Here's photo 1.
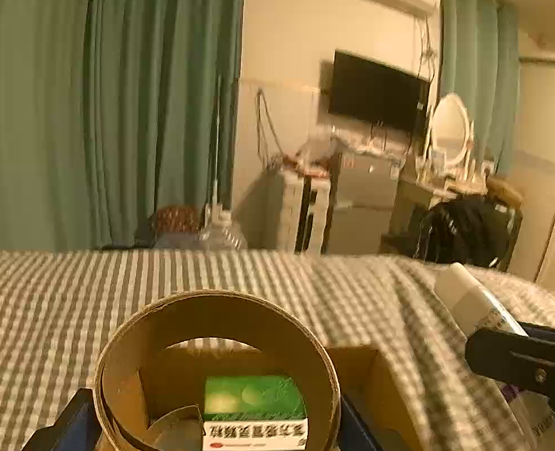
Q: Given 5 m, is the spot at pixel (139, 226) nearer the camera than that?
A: yes
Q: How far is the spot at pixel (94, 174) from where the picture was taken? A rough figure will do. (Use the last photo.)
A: 1.9 m
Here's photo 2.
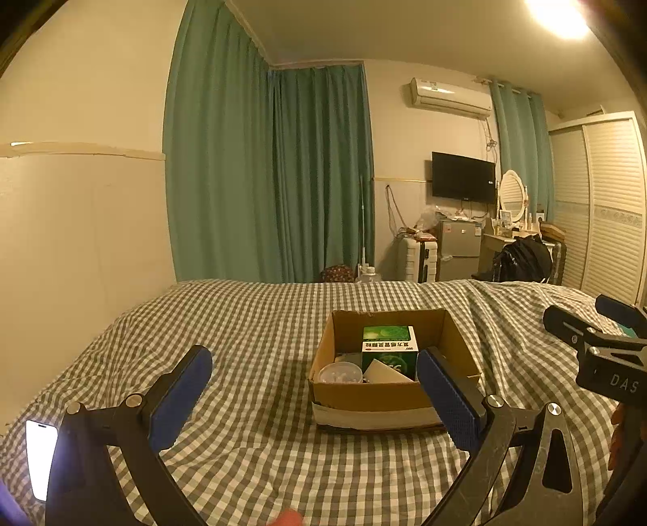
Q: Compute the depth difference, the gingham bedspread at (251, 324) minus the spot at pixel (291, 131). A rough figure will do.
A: -1.6 m
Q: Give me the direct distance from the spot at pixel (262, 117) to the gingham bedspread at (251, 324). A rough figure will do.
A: 2.0 m
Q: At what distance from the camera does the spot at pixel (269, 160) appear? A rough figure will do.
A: 2.1 m
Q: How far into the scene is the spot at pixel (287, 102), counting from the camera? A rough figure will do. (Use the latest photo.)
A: 2.1 m
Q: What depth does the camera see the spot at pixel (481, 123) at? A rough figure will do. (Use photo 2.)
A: 1.8 m
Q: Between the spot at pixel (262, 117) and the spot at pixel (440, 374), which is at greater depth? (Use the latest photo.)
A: the spot at pixel (262, 117)
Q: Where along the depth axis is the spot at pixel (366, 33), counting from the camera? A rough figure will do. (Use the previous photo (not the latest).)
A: 2.1 m
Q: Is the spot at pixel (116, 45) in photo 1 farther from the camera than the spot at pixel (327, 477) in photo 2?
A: yes
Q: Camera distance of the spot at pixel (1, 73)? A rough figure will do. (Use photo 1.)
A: 0.8 m
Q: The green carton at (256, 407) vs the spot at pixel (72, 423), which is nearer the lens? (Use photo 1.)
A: the spot at pixel (72, 423)
